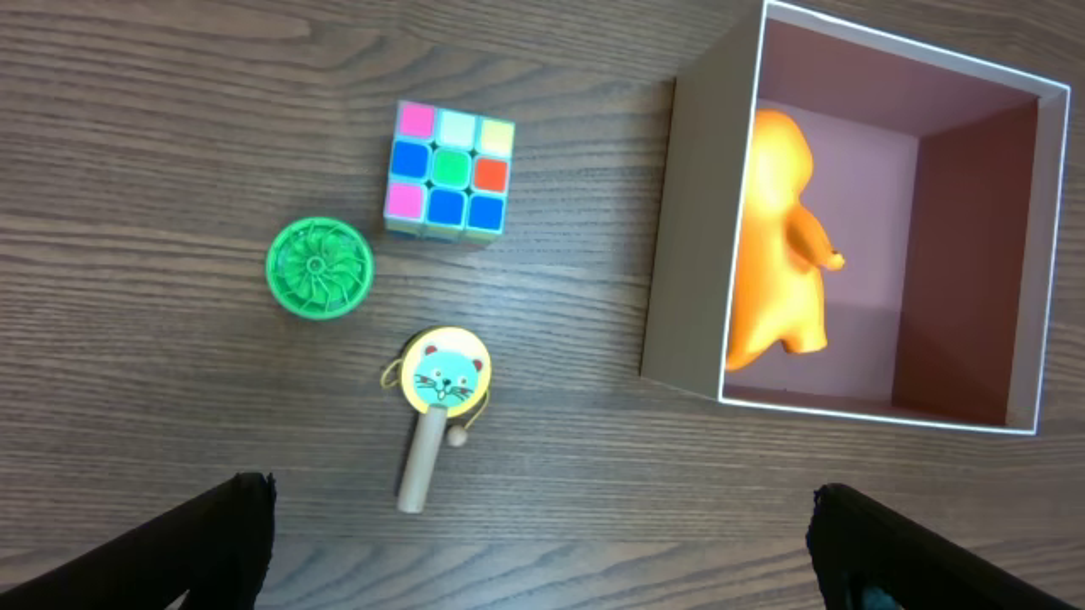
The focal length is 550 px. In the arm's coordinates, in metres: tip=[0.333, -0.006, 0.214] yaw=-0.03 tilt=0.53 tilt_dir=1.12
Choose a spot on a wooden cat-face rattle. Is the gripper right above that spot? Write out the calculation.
Wooden cat-face rattle: at (446, 371)
Going straight down, the gripper lands at: (454, 377)
Offset right in the picture ≈ -0.004 m
Offset up in the picture ≈ 0.003 m
Picture right, in the arm's axes = (cos(yaw), sin(yaw)) = (cos(-0.03), sin(-0.03)) = (1.000, -0.030)
Picture up, in the arm's axes = (-sin(yaw), cos(yaw)) = (0.030, 1.000)
Move = offset right × picture right + offset up × picture up = -0.004 × (1.000, -0.030) + 0.003 × (0.030, 1.000) = (-0.004, 0.003) m
Target = tip + move = (0.333, -0.006) + (-0.004, 0.003) = (0.329, -0.003) m
Length of the move = √((-0.004)² + 0.003²) = 0.005 m
Lined up (within 0.02 m)? 0.005 < 0.02, so yes
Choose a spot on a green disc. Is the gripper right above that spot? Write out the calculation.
Green disc: at (317, 253)
Going straight down, the gripper lands at: (454, 377)
Offset right in the picture ≈ -0.069 m
Offset up in the picture ≈ 0.064 m
Picture right, in the arm's axes = (cos(yaw), sin(yaw)) = (cos(-0.03), sin(-0.03)) = (1.000, -0.030)
Picture up, in the arm's axes = (-sin(yaw), cos(yaw)) = (0.030, 1.000)
Move = offset right × picture right + offset up × picture up = -0.069 × (1.000, -0.030) + 0.064 × (0.030, 1.000) = (-0.067, 0.066) m
Target = tip + move = (0.333, -0.006) + (-0.067, 0.066) = (0.266, 0.060) m
Length of the move = √((-0.067)² + 0.066²) = 0.094 m
Lined up (within 0.02 m)? 0.094 ≥ 0.02, so no
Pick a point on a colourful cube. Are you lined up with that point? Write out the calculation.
Colourful cube: at (450, 168)
Going straight down, the gripper lands at: (454, 377)
Offset right in the picture ≈ -0.006 m
Offset up in the picture ≈ 0.102 m
Picture right, in the arm's axes = (cos(yaw), sin(yaw)) = (cos(-0.03), sin(-0.03)) = (1.000, -0.030)
Picture up, in the arm's axes = (-sin(yaw), cos(yaw)) = (0.030, 1.000)
Move = offset right × picture right + offset up × picture up = -0.006 × (1.000, -0.030) + 0.102 × (0.030, 1.000) = (-0.003, 0.102) m
Target = tip + move = (0.333, -0.006) + (-0.003, 0.102) = (0.330, 0.096) m
Length of the move = √((-0.003)² + 0.102²) = 0.102 m
Lined up (within 0.02 m)? 0.102 ≥ 0.02, so no
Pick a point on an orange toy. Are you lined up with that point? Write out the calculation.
Orange toy: at (777, 299)
Going straight down, the gripper lands at: (454, 377)
Offset right in the picture ≈ 0.166 m
Offset up in the picture ≈ 0.043 m
Picture right, in the arm's axes = (cos(yaw), sin(yaw)) = (cos(-0.03), sin(-0.03)) = (1.000, -0.030)
Picture up, in the arm's axes = (-sin(yaw), cos(yaw)) = (0.030, 1.000)
Move = offset right × picture right + offset up × picture up = 0.166 × (1.000, -0.030) + 0.043 × (0.030, 1.000) = (0.167, 0.038) m
Target = tip + move = (0.333, -0.006) + (0.167, 0.038) = (0.500, 0.032) m
Length of the move = √(0.167² + 0.038²) = 0.171 m
Lined up (within 0.02 m)? 0.171 ≥ 0.02, so no
